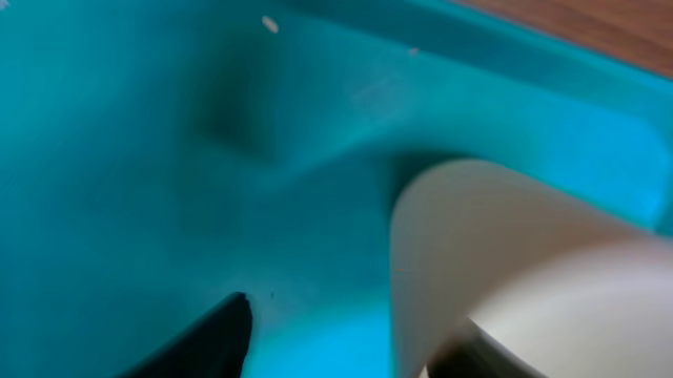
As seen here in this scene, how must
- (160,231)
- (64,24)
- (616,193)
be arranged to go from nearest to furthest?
(64,24), (160,231), (616,193)

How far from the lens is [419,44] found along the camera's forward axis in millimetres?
122

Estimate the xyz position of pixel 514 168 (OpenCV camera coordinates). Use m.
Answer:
(0.074, -0.009, 0.143)

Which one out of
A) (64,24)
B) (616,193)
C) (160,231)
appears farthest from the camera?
(616,193)

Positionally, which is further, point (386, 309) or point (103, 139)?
point (386, 309)

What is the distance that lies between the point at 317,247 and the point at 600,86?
4.98 inches

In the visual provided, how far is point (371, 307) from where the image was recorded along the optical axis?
15.5cm

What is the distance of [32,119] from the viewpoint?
0.376ft

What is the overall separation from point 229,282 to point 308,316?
0.125ft

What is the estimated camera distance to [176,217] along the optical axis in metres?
0.13

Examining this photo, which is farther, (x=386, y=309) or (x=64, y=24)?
(x=386, y=309)

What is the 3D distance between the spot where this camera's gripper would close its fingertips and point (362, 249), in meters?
0.05

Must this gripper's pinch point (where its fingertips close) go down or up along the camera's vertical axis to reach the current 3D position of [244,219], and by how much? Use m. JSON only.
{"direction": "up", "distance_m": 0.022}

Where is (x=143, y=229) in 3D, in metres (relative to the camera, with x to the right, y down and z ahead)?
(-0.075, 0.015, 0.131)

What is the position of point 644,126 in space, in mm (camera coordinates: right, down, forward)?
(130, -27, 143)

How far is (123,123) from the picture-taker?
0.390ft

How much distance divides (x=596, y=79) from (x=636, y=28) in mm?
34

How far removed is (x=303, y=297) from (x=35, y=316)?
107mm

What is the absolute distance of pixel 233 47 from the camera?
11.6 cm

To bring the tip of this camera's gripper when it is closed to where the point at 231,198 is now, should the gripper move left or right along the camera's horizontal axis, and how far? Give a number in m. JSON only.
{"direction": "left", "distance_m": 0.040}

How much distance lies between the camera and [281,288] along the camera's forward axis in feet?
0.48

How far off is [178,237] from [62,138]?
52 mm

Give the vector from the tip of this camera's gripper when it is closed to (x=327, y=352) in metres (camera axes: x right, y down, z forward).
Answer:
(-0.004, 0.043, 0.064)

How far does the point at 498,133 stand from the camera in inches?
5.42

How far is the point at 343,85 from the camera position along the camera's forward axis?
0.408ft

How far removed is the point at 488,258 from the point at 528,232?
0.062 ft

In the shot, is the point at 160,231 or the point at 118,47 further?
the point at 160,231
